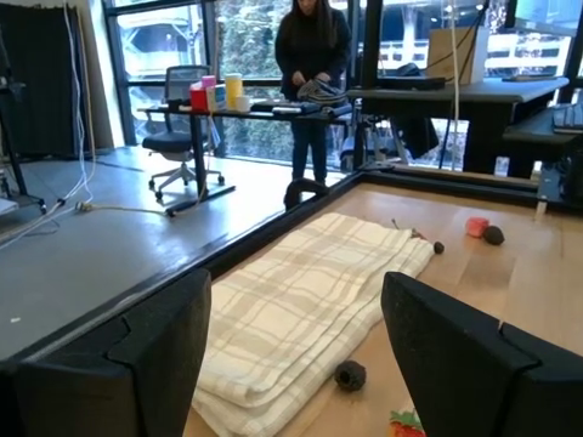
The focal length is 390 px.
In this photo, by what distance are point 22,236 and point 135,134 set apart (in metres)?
2.173

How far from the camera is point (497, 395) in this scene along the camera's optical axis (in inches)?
2.50

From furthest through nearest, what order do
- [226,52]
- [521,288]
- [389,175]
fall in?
[226,52] > [389,175] > [521,288]

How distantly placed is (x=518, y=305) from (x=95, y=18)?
4607mm

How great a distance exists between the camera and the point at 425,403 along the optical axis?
85mm

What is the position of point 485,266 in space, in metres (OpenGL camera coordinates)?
(0.232, -0.058, -0.488)

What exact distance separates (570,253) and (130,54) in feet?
15.094

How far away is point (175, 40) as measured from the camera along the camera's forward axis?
12.961ft

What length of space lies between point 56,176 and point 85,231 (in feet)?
5.185

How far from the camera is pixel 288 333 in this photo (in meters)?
0.319

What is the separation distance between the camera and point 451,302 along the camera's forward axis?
3.38 inches

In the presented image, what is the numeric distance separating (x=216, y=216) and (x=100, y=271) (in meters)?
0.925

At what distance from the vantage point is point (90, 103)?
3.999m

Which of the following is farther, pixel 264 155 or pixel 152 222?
pixel 264 155

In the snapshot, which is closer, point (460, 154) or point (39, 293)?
point (460, 154)

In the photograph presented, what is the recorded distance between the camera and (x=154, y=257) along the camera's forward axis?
221.6 cm

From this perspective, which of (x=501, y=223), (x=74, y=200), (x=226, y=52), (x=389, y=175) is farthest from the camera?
(x=226, y=52)

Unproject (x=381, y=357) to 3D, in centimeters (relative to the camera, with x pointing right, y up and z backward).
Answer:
(7.6, -11.7, -33.5)

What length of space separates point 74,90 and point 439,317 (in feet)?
13.737

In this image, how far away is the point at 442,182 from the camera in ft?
2.467

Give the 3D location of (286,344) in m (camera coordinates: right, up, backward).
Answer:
(-0.005, -0.098, -0.306)

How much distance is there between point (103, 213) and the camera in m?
2.865
